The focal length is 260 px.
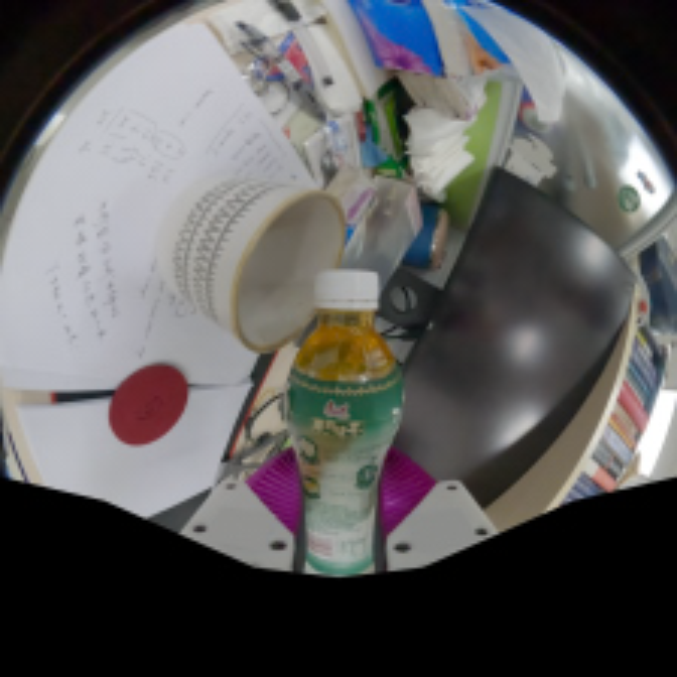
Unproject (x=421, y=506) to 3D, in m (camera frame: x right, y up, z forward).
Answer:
(0.031, -0.063, 0.081)

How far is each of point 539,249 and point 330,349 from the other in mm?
370

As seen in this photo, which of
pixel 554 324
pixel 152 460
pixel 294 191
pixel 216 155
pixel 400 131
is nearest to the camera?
pixel 294 191

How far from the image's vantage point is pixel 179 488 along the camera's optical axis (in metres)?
0.25

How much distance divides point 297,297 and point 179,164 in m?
0.11

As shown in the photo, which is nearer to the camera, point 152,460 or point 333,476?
point 333,476

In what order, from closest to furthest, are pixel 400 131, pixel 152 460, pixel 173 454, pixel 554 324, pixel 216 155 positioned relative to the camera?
pixel 216 155
pixel 152 460
pixel 173 454
pixel 400 131
pixel 554 324

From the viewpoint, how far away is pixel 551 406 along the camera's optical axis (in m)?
0.31

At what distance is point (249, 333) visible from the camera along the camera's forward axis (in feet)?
0.42

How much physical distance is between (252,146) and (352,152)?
113 millimetres

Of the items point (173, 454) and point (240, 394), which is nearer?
point (173, 454)

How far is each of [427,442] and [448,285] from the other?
268 millimetres

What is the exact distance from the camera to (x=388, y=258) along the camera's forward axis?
1.162ft

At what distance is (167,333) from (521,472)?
559 mm

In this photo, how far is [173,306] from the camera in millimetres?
157

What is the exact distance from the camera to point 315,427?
0.10 meters

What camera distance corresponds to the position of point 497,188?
28.9cm

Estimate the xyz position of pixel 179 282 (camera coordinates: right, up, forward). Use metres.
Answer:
(-0.078, 0.027, 0.110)

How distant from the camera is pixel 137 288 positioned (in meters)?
0.12

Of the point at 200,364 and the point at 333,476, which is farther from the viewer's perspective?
the point at 200,364

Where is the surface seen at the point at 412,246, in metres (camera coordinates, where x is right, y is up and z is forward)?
(0.128, 0.159, 0.432)

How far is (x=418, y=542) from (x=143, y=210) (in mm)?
190

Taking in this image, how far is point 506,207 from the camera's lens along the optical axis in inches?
11.48
